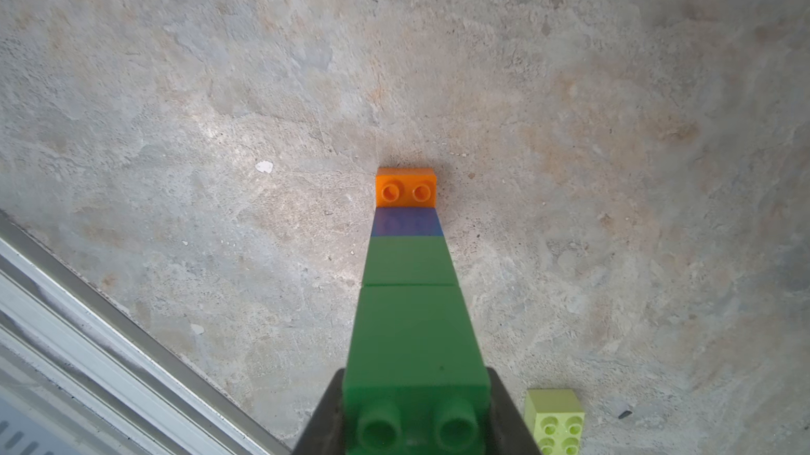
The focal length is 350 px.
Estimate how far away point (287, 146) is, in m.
0.196
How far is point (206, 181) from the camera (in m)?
0.199
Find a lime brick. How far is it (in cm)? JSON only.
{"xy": [554, 422], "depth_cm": 22.2}
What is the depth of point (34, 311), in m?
0.212
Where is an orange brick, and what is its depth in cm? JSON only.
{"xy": [407, 188], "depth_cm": 18.5}
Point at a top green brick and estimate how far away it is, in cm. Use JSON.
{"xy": [415, 335], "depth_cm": 8.7}
